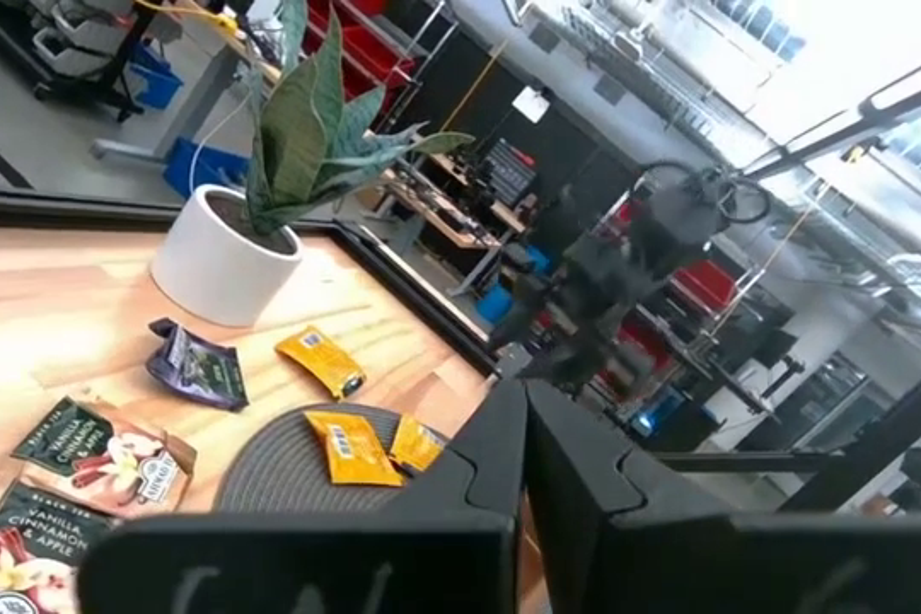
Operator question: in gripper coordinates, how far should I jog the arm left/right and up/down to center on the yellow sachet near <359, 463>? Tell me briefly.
It's 95 mm left and 184 mm down.
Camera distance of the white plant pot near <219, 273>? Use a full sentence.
The z-distance from the camera to the white plant pot is 412 mm.
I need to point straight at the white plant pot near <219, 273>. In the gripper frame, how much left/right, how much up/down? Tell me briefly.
It's 203 mm left and 58 mm down.
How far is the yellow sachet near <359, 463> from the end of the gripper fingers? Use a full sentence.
From the fingertips, the distance to the yellow sachet near <359, 463> comes to 318 mm.
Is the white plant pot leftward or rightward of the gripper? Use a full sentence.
The white plant pot is positioned to the gripper's left.
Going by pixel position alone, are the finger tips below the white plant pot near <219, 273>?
Yes.
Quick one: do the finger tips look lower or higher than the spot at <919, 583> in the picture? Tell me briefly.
The finger tips are higher in the picture.
